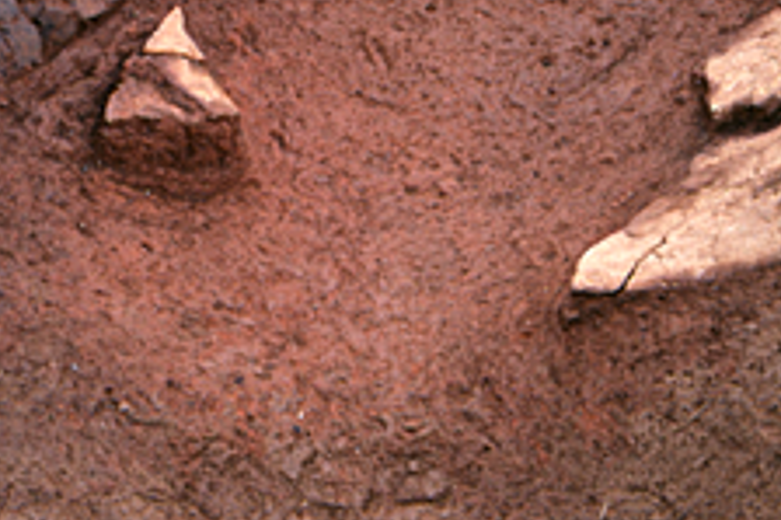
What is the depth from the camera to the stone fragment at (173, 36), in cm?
438.7
